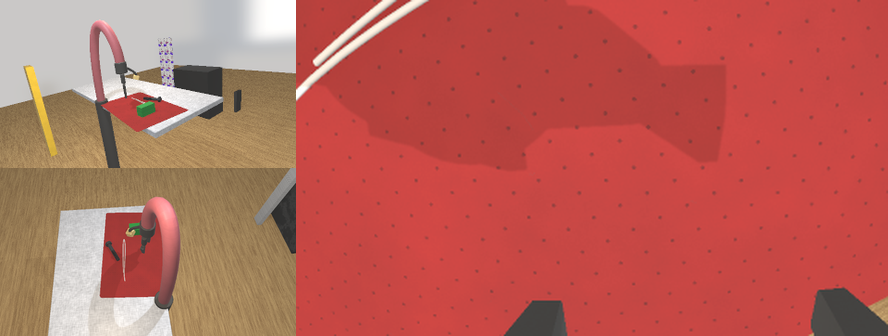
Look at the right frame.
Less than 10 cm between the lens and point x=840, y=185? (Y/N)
N.
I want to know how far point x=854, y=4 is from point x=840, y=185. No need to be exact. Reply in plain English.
My estimate is 8 cm.
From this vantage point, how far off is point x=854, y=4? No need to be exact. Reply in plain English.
That's 15 cm.
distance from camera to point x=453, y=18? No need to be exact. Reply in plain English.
Around 16 cm.
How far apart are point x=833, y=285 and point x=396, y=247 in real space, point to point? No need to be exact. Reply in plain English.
Close to 20 cm.
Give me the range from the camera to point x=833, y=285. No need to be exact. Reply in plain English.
It's about 19 cm away.
